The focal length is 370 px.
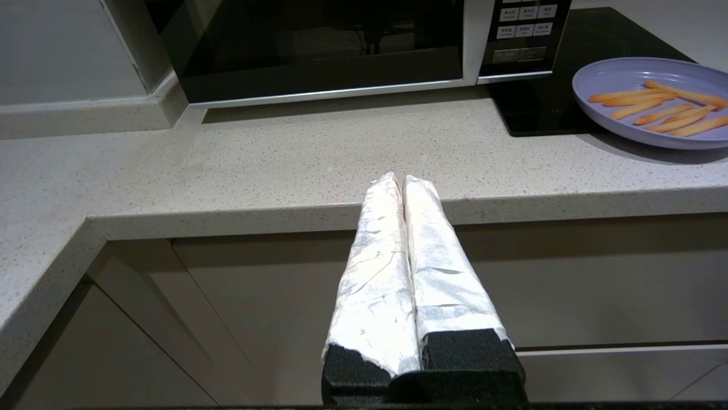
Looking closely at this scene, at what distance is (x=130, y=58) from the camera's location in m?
0.465

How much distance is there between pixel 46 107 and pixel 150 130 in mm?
140

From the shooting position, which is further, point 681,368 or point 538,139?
point 681,368

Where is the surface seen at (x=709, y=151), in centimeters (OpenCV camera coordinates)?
(36.5, -6.3, 38.3)

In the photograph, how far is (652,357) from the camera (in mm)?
600

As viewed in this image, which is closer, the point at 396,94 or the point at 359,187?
the point at 359,187

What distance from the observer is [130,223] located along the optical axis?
0.406 m

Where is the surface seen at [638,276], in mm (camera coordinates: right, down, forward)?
(353, 84, 467)

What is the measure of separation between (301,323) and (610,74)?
560mm

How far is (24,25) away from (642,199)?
2.367 feet

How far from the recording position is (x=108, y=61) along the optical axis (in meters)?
0.467

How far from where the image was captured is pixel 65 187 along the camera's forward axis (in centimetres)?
44.0

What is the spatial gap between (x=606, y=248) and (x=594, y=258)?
19 mm

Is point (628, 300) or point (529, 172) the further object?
point (628, 300)

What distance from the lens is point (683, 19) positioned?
25.63 inches

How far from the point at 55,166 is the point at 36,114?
97 millimetres

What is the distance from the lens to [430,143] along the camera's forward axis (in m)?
0.441

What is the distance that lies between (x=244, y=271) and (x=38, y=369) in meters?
0.223

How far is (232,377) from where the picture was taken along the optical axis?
0.737 meters

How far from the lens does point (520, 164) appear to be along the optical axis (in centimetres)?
39.7

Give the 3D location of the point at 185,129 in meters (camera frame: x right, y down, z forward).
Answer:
(-0.249, -0.113, 0.512)
